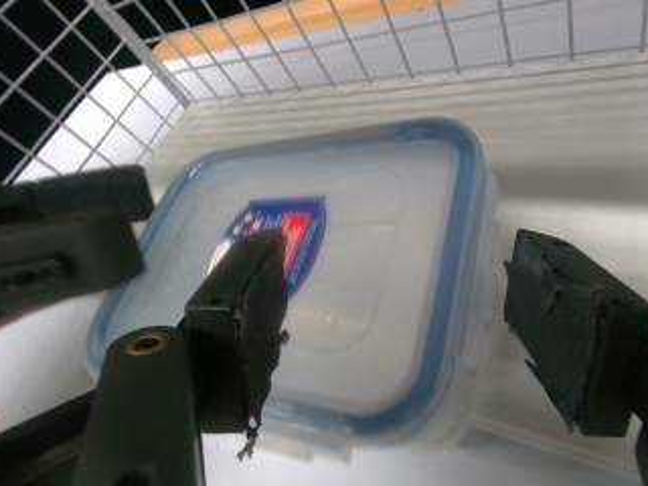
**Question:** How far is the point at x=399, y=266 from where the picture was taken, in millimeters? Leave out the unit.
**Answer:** 109

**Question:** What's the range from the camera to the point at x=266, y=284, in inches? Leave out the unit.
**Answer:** 3.4

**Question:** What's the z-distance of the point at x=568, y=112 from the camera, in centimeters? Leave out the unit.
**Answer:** 16.8

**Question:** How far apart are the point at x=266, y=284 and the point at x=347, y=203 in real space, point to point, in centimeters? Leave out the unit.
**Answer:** 5.1

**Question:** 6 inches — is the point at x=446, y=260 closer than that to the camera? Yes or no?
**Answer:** Yes

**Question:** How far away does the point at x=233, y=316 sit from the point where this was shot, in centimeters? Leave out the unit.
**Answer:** 7.1

